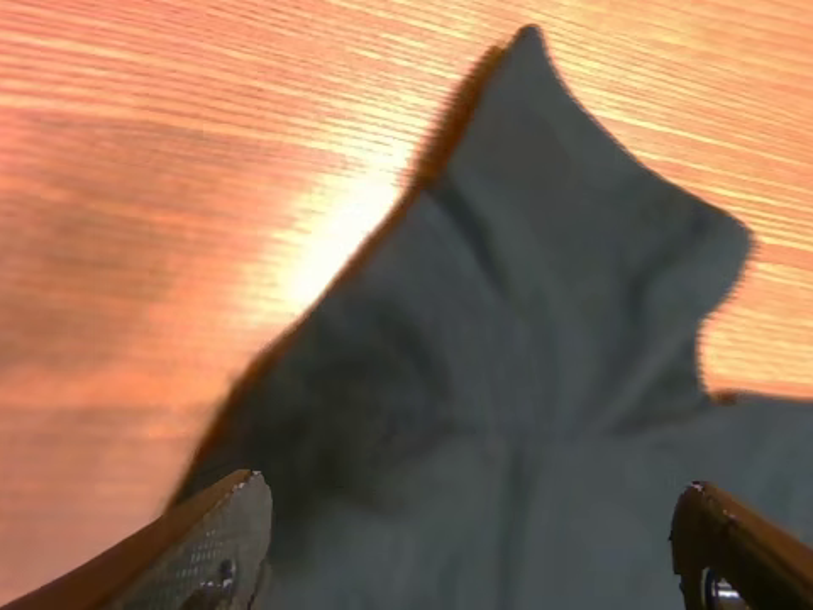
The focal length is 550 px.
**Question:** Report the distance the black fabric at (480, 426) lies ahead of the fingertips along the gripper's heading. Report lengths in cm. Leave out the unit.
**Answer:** 12.2

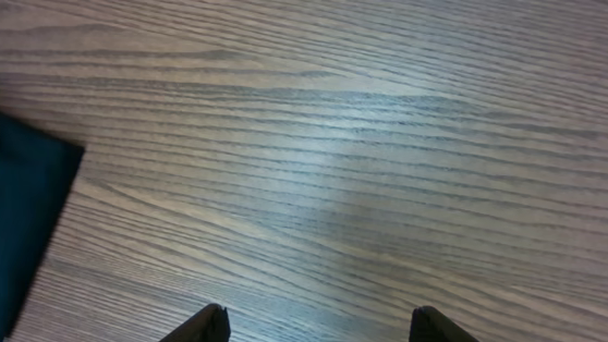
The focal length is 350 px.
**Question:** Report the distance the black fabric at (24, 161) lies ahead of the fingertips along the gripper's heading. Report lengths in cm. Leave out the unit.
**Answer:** 18.5

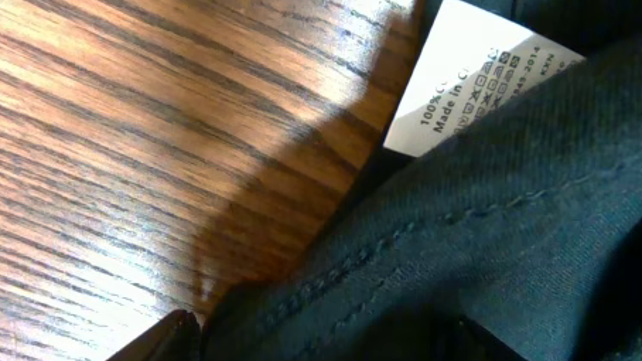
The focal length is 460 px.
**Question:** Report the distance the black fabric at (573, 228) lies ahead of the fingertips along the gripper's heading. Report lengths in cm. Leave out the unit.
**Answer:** 0.8

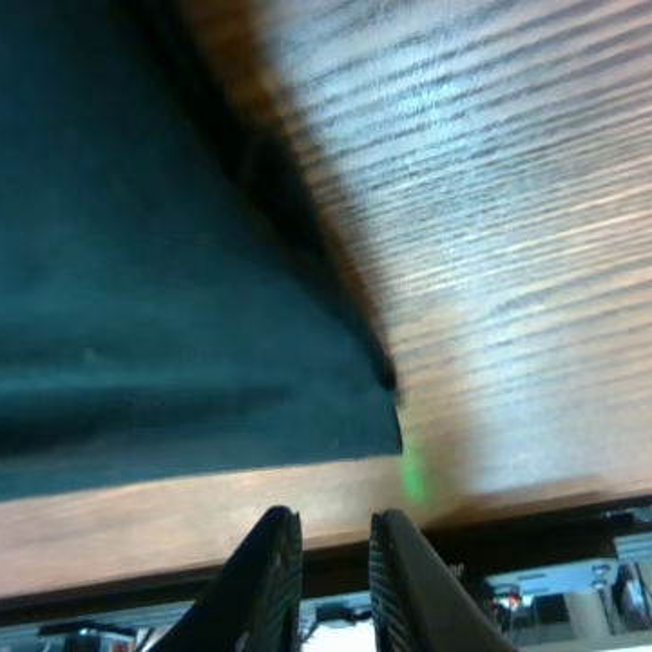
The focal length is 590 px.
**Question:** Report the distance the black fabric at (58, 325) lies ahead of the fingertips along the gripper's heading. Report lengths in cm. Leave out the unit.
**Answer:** 5.8

